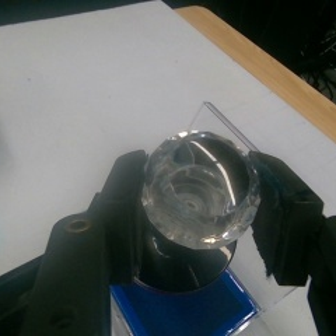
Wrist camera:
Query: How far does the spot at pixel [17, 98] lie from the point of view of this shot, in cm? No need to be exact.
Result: About 34cm
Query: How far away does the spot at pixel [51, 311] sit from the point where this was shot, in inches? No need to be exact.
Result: About 2in
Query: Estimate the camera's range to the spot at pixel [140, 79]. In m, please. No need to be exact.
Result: About 0.39m
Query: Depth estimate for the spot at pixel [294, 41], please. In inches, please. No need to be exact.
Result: About 56in
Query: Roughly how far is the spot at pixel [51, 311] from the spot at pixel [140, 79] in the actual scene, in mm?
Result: About 365mm
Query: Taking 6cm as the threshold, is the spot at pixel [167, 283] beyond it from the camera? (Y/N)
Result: Y
